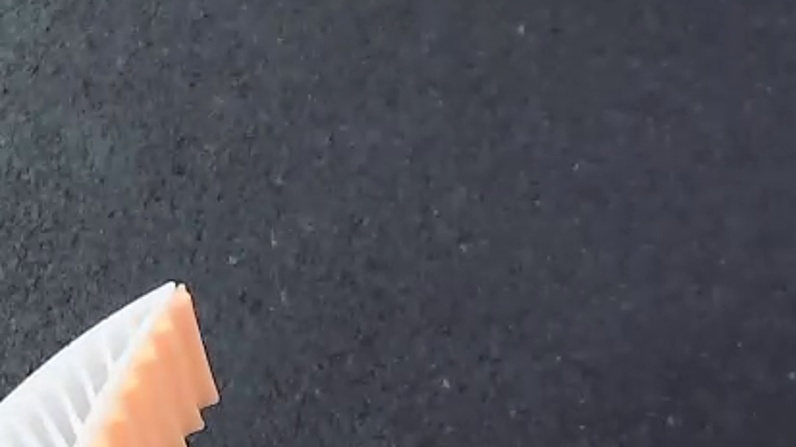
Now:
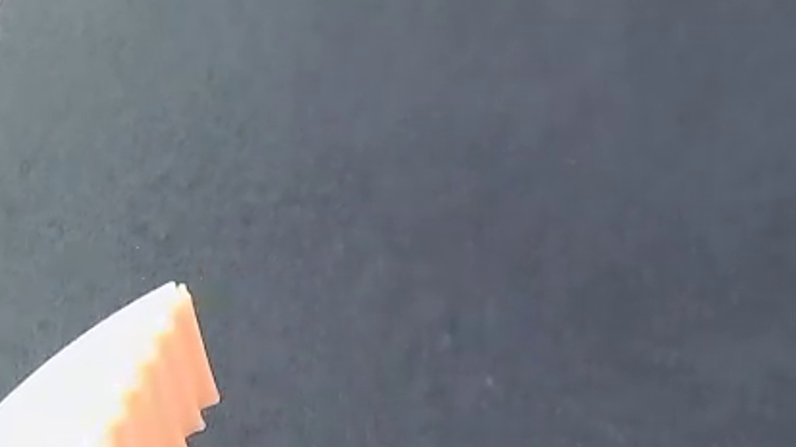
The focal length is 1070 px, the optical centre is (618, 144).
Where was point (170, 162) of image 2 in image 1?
out of view
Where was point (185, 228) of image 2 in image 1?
out of view
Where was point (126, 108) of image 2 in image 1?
out of view
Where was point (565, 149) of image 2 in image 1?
out of view
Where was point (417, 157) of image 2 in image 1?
out of view
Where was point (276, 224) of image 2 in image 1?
out of view
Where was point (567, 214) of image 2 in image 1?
out of view
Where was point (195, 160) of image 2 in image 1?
out of view
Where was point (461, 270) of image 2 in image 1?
out of view
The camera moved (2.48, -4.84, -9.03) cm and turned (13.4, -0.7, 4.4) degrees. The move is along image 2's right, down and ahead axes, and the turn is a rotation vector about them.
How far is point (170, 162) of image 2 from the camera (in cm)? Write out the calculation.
Same point in image 1: out of view, so can't triangulate
Depth ≈ 39.9 cm
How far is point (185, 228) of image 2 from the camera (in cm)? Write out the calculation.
Same point in image 1: out of view, so can't triangulate
Depth ≈ 37.8 cm
